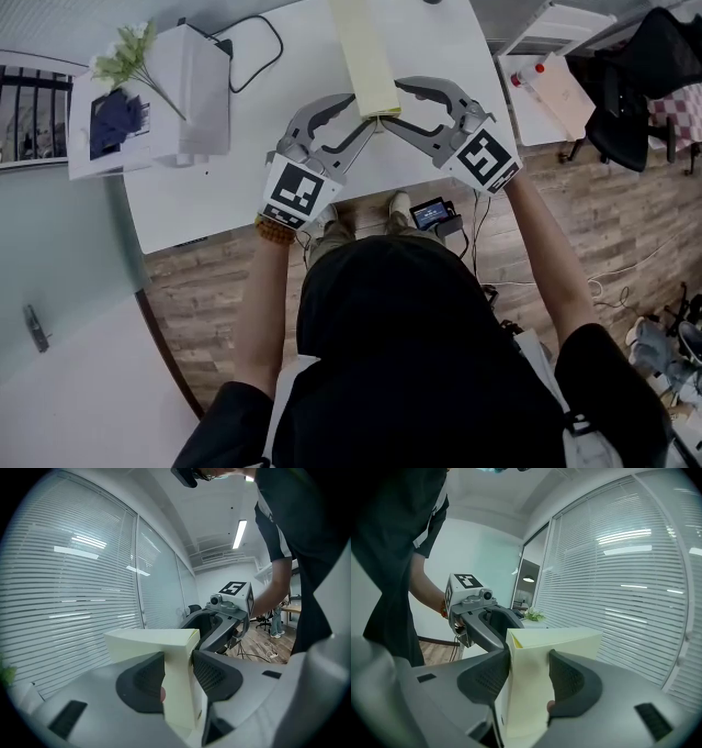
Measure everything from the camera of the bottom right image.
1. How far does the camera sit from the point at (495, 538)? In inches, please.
around 57.7 in
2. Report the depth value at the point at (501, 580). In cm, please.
around 165.7 cm
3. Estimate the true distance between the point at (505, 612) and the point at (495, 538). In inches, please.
around 77.5 in
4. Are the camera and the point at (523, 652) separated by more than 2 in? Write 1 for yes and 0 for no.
1
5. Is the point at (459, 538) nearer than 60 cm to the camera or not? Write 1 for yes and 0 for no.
0
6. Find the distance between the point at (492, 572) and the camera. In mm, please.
around 1571 mm
